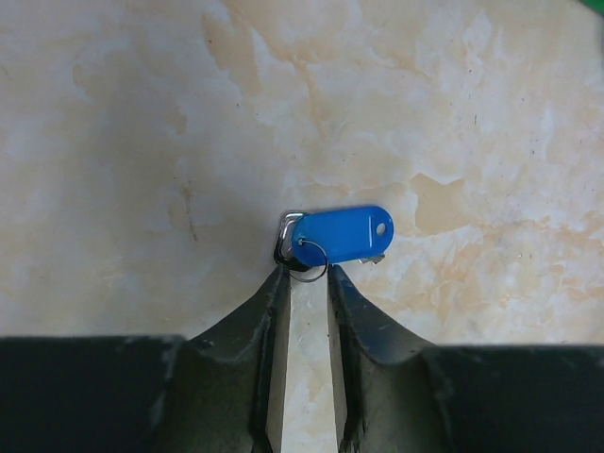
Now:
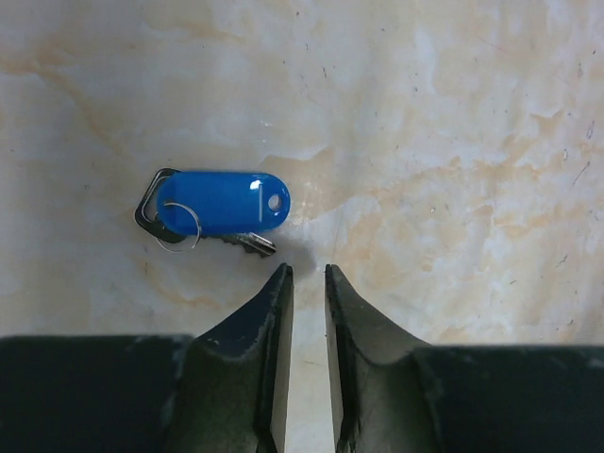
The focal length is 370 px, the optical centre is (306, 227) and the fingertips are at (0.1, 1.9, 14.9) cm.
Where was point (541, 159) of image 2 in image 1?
out of view
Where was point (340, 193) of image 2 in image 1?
[459, 219]
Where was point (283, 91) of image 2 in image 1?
[444, 125]
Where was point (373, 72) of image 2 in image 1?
[507, 129]
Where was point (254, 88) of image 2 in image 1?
[426, 117]
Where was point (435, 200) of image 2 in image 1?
[524, 248]
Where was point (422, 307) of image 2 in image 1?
[490, 339]
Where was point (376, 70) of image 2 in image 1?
[509, 128]
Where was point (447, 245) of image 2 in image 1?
[522, 290]
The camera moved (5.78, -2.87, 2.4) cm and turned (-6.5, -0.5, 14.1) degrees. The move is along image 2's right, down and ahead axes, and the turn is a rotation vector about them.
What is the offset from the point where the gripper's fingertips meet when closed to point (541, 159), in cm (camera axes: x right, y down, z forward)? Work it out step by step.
Same point in image 1: out of view, so can't triangulate
Depth by eye: about 20.5 cm
Right of the camera: about 13.2 cm
Down from the camera: about -3.8 cm
Offset = (right, down, depth) - fingertips = (13.2, -3.8, 20.5) - (0.1, 1.9, 14.9) = (13.1, -5.7, 5.6) cm
Between the fingers? no
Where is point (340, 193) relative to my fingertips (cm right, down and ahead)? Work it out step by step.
Same point in image 1: (459, 219)
Lens distortion: small
Without the rotation = (459, 219) rotated by (6.5, 0.5, -14.1) degrees = (453, 139)
Parallax in x = 453 - 340 = 113 px
Pixels from centre = 453 - 306 = 147 px
Depth = (focal length * move right - pixels from centre * move ahead) / parallax = (370 * 5.78 - 147 * 2.4) / 113 = (2138.6 - 352.8) / 113 = 1785.8 / 113 = 15.8 cm
Right of the camera = (x - centre x) * depth / focal length = (340 - 306) * 15.8 / 370 = 1.5 cm
Down from the camera = (y - centre y) * depth / focal length = (193 - 227) * 15.8 / 370 = -1.5 cm
Offset = (right, down, depth) - fingertips = (1.5, -1.5, 15.8) - (0.1, 1.9, 14.9) = (1.4, -3.4, 0.9) cm
Between the fingers? no
